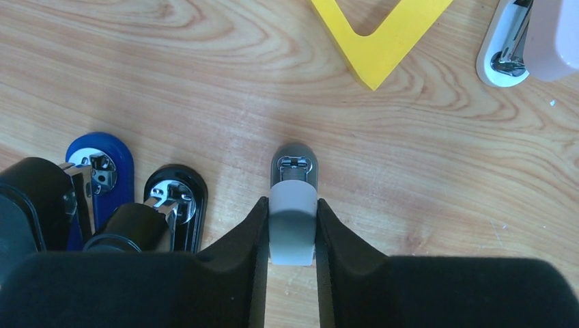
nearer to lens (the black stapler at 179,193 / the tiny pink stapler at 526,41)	tiny pink stapler
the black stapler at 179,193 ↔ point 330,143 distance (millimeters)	93
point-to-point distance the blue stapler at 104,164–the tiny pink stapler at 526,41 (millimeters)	224
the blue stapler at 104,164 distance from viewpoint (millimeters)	168
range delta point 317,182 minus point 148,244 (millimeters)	48
